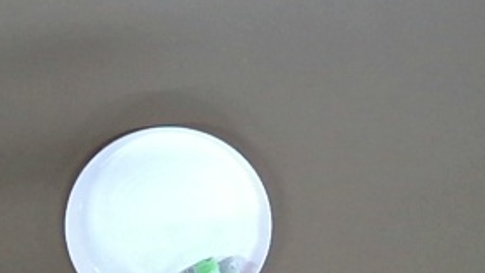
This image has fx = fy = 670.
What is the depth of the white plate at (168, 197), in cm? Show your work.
True size ≈ 18.3 cm
Edge pixels: (70, 250), (265, 192)
Size in the image = √((265 − 70)² + (250 − 192)²) = 203 px
Depth = focal length × true size / size in the image = 670 × 18.3 / 203 = 60.4 cm
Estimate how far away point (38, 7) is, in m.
0.587
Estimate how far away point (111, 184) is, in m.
0.600
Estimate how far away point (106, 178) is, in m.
0.599
